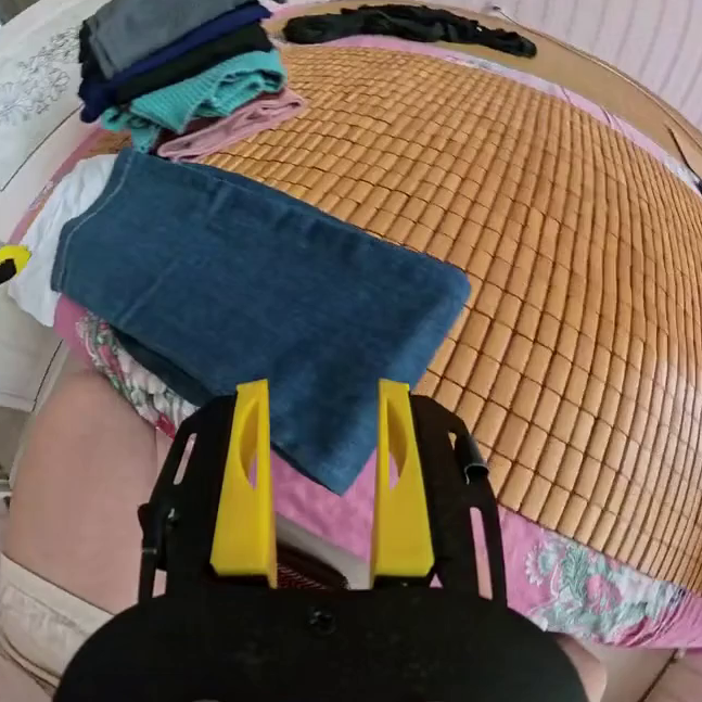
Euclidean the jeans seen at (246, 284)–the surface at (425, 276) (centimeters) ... 18.0
